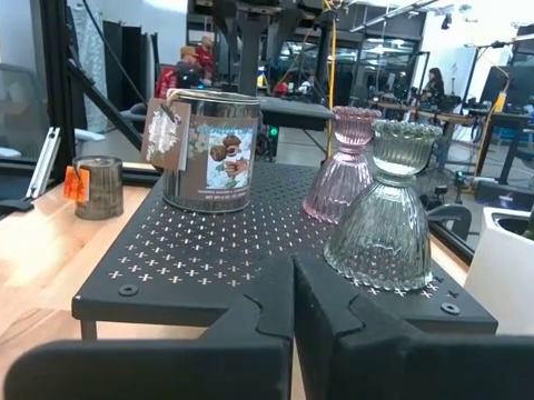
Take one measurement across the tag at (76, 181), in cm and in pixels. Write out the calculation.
True span ≈ 5.0 cm
Opposite edges: (75, 201), (77, 170)
Span in pixels = √((77 − 75)² + (201 − 170)²) = 31 px
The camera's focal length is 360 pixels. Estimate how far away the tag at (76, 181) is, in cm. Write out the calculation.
Distance = focal length × true span ÷ span in pixels = 360 × 5.0 ÷ 31 = 58.1 cm
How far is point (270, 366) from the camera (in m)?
0.035
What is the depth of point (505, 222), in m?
0.371
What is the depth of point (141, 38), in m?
4.990
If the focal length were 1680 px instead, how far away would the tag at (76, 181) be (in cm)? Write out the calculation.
Distance = focal length × true span ÷ span in pixels = 1680 × 5.0 ÷ 31 = 271.0 cm
